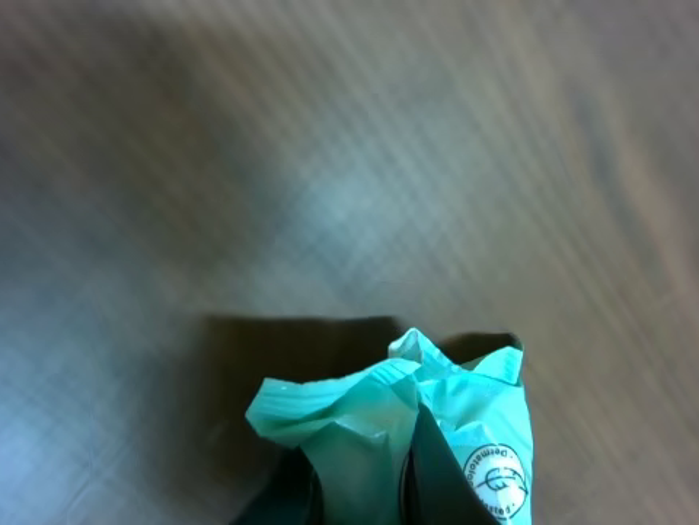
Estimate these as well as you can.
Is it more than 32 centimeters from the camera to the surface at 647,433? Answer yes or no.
no

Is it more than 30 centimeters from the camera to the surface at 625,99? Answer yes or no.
no

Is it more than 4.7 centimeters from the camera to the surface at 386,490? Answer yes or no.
yes

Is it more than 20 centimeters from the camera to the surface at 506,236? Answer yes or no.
no

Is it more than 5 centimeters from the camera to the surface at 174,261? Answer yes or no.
yes

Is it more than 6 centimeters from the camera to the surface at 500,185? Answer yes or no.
yes

